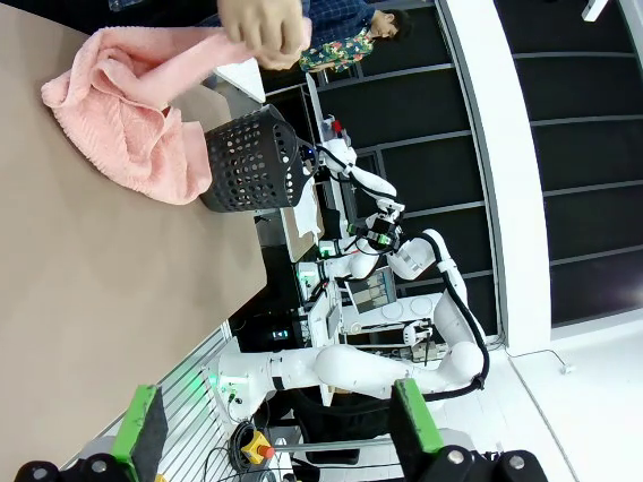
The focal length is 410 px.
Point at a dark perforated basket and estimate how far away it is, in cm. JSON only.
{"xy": [256, 166], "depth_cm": 80.7}
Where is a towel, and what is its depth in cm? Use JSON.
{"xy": [108, 102], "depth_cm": 54.7}
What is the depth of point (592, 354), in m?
3.456
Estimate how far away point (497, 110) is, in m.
3.632
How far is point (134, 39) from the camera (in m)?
0.501
